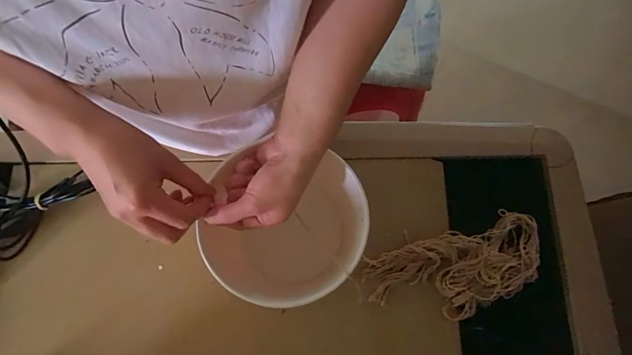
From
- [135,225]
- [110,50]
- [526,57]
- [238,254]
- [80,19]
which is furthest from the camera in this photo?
[526,57]

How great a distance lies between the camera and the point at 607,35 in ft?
4.006

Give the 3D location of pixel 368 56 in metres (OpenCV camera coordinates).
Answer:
(0.047, -0.108, 0.325)

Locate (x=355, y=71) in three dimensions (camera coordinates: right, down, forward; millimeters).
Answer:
(35, -95, 325)

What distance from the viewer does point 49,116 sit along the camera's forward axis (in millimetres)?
281

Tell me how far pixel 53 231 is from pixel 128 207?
296 millimetres

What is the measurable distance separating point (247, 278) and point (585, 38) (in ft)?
4.808

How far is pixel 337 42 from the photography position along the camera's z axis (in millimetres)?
314

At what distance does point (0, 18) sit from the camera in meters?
0.223

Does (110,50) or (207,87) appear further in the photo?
(207,87)

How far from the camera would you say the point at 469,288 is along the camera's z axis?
421mm

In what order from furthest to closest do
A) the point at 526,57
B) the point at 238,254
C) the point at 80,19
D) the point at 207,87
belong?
the point at 526,57 → the point at 238,254 → the point at 207,87 → the point at 80,19

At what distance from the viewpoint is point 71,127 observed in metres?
0.283

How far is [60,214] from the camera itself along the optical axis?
495 mm

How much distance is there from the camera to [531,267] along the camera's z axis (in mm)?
446

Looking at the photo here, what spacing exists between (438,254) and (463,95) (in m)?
1.451

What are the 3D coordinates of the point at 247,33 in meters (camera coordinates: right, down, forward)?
(-0.055, -0.115, 0.290)

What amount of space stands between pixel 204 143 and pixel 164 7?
0.215 meters

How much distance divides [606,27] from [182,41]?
1.496m

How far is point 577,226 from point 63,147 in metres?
0.572

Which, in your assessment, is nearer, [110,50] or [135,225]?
[110,50]

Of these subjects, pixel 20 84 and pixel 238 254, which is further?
pixel 238 254

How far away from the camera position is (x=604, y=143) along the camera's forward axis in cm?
121.9
